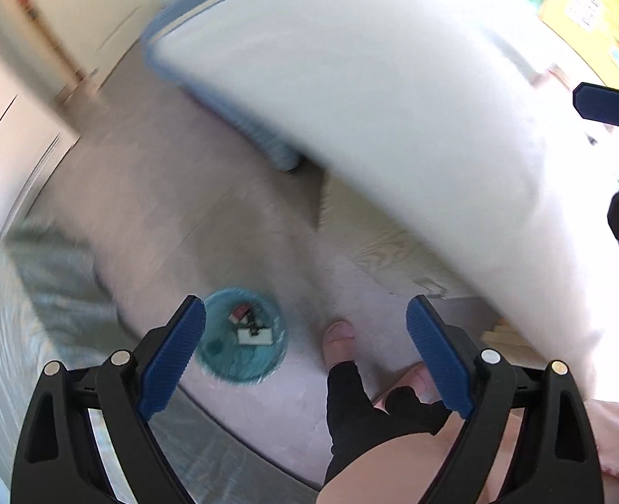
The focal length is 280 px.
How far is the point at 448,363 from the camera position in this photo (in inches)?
2.83

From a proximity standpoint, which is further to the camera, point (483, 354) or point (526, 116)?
point (526, 116)

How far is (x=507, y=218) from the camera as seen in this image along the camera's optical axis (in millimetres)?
169

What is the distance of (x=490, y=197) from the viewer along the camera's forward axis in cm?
17.1

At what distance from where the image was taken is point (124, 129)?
3.252 ft

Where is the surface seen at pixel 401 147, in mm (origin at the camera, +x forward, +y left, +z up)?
(177, -65, 72)

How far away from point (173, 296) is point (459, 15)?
103.3cm

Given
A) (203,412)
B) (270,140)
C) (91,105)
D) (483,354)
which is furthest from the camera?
(91,105)

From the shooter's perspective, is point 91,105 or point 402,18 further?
point 91,105

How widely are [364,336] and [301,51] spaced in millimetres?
813

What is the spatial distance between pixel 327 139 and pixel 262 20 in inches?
6.69

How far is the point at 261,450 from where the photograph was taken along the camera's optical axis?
2.496ft

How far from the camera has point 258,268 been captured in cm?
88.3

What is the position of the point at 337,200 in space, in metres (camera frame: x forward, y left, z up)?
(0.486, -0.051, 0.092)

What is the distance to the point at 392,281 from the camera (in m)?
0.69

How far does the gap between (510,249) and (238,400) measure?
886 mm

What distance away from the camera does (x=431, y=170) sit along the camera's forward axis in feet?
0.57

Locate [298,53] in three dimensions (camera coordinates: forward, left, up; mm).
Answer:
(193, 9, 170)

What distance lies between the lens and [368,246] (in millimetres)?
589

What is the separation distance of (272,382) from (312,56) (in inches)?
34.07

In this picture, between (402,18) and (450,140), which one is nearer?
(450,140)

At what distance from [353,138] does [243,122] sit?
63.5 cm

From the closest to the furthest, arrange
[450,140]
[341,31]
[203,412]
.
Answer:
1. [450,140]
2. [341,31]
3. [203,412]
